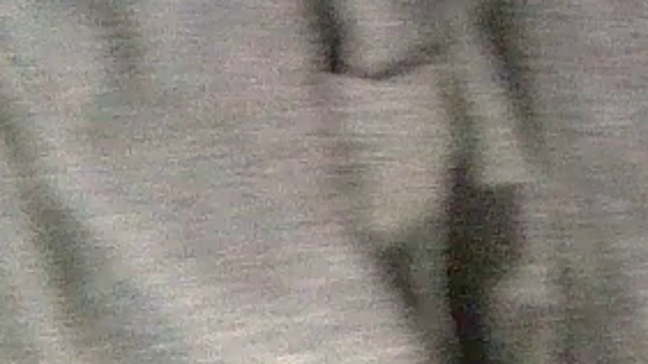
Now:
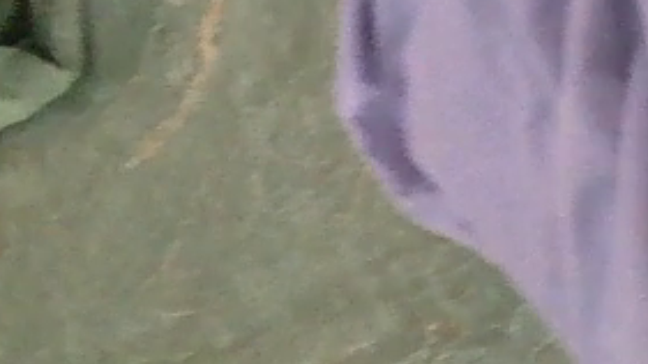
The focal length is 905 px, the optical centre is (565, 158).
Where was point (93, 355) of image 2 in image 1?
out of view
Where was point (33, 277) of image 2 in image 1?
out of view
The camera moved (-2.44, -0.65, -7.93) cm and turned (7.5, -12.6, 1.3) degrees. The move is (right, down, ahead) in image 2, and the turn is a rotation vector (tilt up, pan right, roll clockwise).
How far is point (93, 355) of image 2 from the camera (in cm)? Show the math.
Same point in image 1: out of view, so can't triangulate
Estimated depth ≈ 51.0 cm
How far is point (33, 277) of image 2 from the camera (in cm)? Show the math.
Same point in image 1: out of view, so can't triangulate
Estimated depth ≈ 53.7 cm
